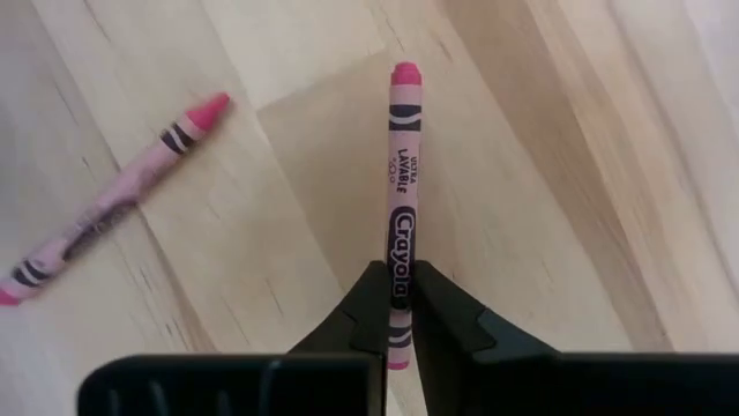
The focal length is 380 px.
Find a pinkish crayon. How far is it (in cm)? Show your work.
Position in the image: (404, 155)
Edges: (399, 369), (406, 63)
Apparent span = √((406 - 399)² + (369 - 63)²) = 306 px
Physical span ≈ 7.9 cm
Distance from the camera = focal length × physical span / apparent span = 380 × 7.9 / 306 = 9.8 cm
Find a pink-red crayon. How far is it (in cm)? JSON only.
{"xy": [140, 175], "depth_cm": 11.3}
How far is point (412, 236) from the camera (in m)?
0.096
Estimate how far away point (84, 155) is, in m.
0.115
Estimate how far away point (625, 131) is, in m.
0.119
